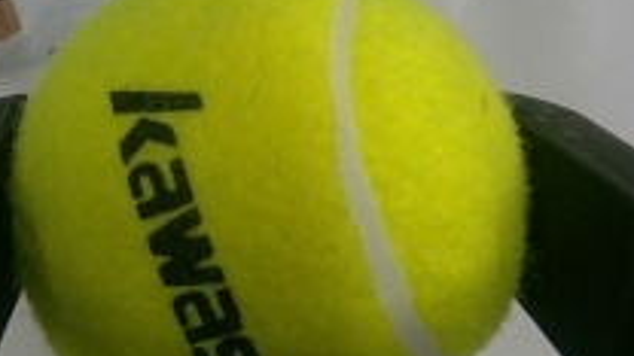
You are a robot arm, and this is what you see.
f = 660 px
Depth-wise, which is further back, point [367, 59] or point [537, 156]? point [537, 156]
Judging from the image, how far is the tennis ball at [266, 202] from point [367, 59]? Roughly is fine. 2 centimetres
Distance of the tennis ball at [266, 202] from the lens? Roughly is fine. 7 centimetres
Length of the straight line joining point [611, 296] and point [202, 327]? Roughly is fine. 5 centimetres
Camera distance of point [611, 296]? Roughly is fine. 8 centimetres
